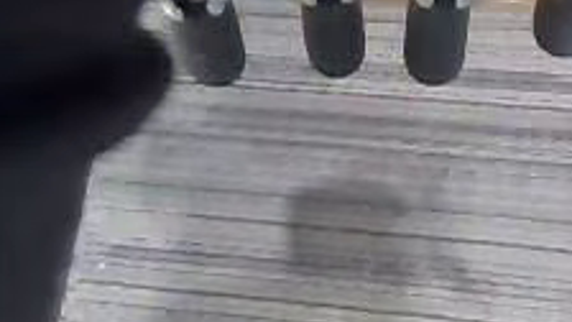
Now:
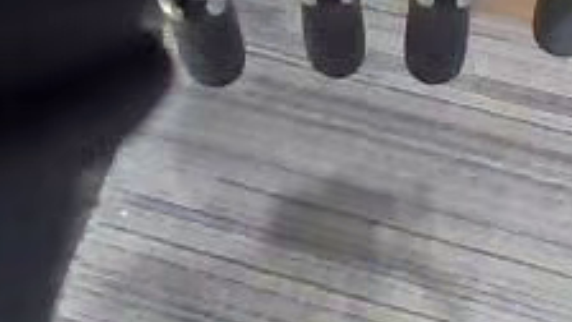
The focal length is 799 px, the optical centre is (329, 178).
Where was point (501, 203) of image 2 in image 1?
[473, 188]
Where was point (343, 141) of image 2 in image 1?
[307, 155]
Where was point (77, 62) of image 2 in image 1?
on the gripper
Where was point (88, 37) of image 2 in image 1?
on the gripper
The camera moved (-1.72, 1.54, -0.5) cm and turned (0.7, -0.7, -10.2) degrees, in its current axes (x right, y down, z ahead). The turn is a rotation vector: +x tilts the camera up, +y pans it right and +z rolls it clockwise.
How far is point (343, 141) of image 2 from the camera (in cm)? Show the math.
In image 1: (307, 155)
Lens distortion: small
Without the rotation = (307, 155) rotated by (-0.7, 0.7, 10.2) degrees = (320, 162)
Parallax in x = 320 - 343 = -23 px
Pixels from centre = 320 - 329 = -9 px
Depth = (focal length × move right - pixels from centre × move ahead) / parallax = (799 × (-1.72) - (-9) × (-0.5)) / (-23) = (-1374.28 - 4.5) / (-23) = -1378.78 / (-23) = 59.9 cm
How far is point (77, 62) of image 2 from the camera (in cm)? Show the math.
In image 1: it moves with the camera, so can't triangulate
Depth by eye ≈ 6.1 cm
